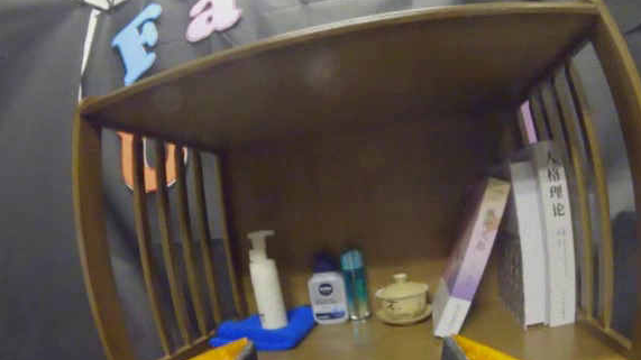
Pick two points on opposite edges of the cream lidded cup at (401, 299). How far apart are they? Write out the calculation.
Physical size ~ 8.2 cm
Edges: (374, 301), (429, 297)
Size in pixels = sqrt((429 - 374)**2 + (301 - 297)**2) = 55 px
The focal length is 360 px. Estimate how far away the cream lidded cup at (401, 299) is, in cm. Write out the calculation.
Depth = focal length * physical size / size in pixels = 360 * 8.2 / 55 = 53.7 cm
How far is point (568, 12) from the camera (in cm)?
21.5
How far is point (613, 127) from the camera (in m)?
0.74
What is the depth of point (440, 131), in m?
0.58
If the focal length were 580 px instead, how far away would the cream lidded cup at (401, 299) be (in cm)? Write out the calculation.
Depth = focal length * physical size / size in pixels = 580 * 8.2 / 55 = 86.5 cm
